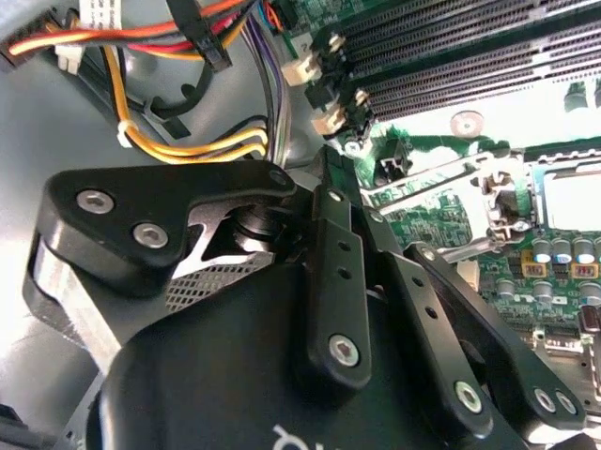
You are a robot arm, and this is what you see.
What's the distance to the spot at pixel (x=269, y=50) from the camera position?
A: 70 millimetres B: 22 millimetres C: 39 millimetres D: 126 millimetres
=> D
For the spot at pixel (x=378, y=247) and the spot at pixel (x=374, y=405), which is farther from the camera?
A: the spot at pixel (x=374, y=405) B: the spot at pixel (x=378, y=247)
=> B
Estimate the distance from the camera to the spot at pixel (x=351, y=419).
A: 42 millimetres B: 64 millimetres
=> B
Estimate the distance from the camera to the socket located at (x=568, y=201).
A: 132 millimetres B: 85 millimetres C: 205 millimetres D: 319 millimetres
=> A
